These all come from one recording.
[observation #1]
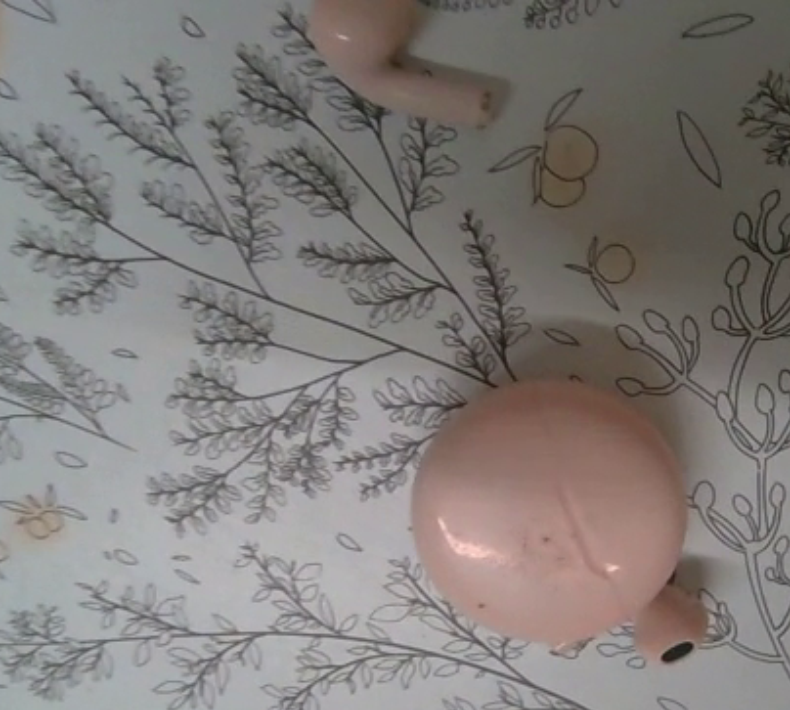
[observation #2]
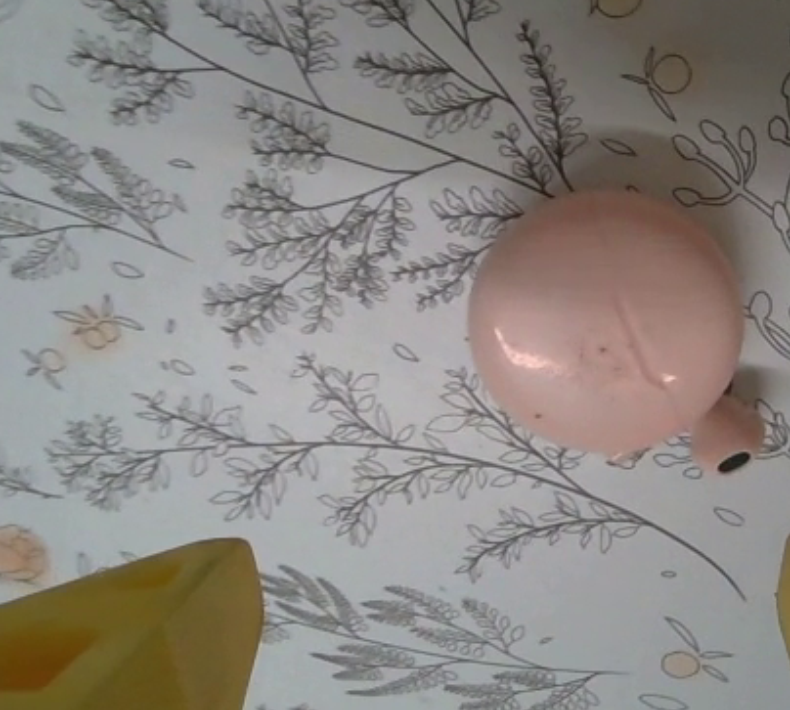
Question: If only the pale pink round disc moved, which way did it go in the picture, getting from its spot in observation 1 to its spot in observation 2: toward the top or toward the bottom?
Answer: toward the top

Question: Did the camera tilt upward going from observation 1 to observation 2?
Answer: no

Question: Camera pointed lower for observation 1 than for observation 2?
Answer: no

